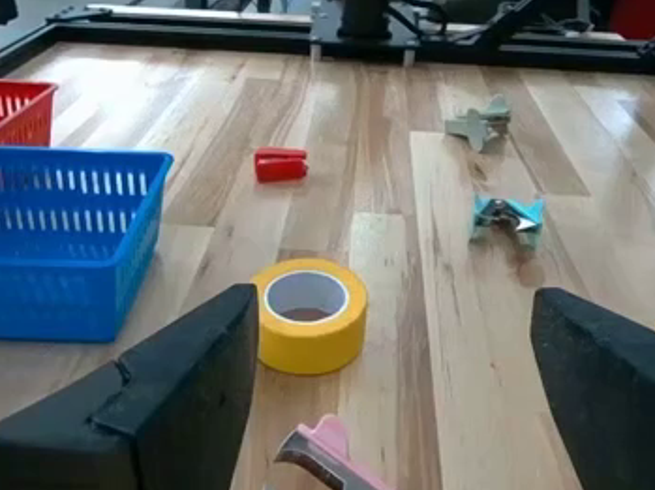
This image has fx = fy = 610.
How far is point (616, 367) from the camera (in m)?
0.080
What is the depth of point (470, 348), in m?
0.318
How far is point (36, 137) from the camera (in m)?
0.446
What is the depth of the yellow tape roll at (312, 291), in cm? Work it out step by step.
Physical size: about 6.0 cm
Edge pixels: (308, 260), (316, 373)
Size in pixels = sqrt((316 - 308)^2 + (373 - 260)^2) = 113 px
Depth = focal length * physical size / size in pixels = 610 * 6.0 / 113 = 32.4 cm
